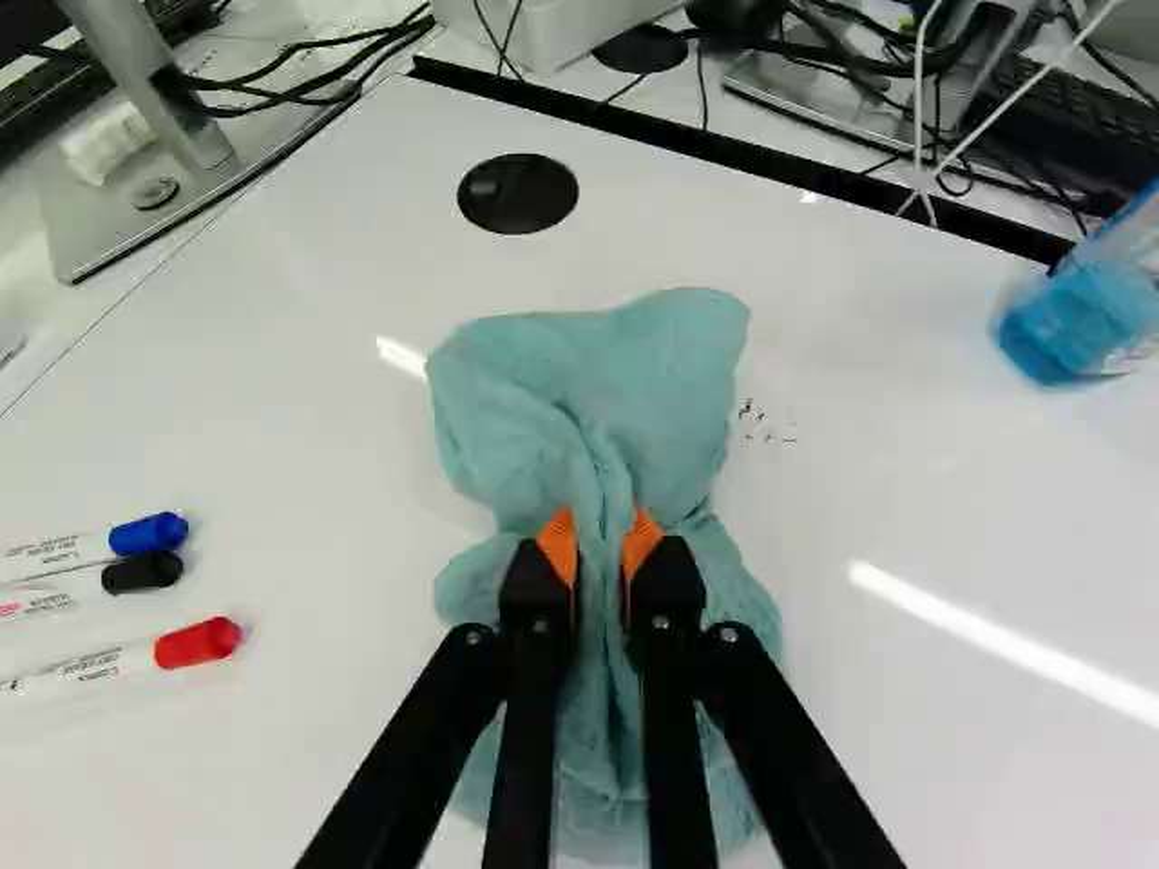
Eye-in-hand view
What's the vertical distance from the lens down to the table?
It's 0.213 m up.
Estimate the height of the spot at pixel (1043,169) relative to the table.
Its height is 0.021 m.
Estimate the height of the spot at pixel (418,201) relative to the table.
It's 0.000 m up.
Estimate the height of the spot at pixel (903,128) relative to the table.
Its height is 0.019 m.
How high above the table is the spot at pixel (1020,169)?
It's 0.021 m up.
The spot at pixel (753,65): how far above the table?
Its height is 0.017 m.
